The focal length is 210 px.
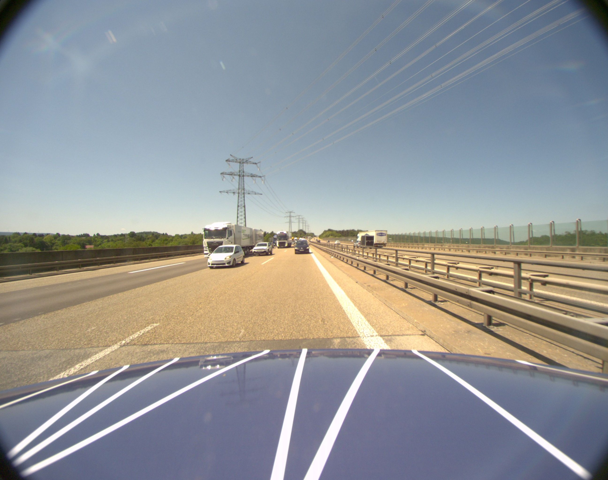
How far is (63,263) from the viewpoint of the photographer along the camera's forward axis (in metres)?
13.4

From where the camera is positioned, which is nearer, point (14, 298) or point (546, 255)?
point (14, 298)

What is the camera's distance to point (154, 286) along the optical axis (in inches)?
358

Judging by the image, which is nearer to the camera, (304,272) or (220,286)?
(220,286)

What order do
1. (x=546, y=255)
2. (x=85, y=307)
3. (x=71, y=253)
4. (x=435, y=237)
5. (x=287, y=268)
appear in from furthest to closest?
(x=435, y=237)
(x=546, y=255)
(x=71, y=253)
(x=287, y=268)
(x=85, y=307)

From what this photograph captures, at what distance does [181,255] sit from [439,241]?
4223 centimetres

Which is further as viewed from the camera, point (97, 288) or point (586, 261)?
point (586, 261)

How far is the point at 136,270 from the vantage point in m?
14.9

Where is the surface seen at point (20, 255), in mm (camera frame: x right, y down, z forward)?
(-16431, 772, 12338)

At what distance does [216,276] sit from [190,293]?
3801 millimetres

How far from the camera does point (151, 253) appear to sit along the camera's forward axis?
22.9 metres

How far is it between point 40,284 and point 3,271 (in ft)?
8.15

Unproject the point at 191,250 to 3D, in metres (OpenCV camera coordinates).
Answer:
(-16.55, 1.18, 31.17)

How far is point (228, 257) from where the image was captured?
44.8 feet

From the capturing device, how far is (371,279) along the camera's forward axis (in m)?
8.18

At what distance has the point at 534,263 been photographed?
16.3 metres

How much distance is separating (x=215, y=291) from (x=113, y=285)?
576cm

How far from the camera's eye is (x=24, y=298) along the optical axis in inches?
300

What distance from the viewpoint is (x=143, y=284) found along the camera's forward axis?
9.47 metres

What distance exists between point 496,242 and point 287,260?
27.1 metres

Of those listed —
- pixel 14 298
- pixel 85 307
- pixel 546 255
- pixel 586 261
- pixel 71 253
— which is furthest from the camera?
pixel 546 255

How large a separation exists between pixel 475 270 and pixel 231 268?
12.3m

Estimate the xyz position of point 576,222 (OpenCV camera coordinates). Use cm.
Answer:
(2419, -180, 1902)
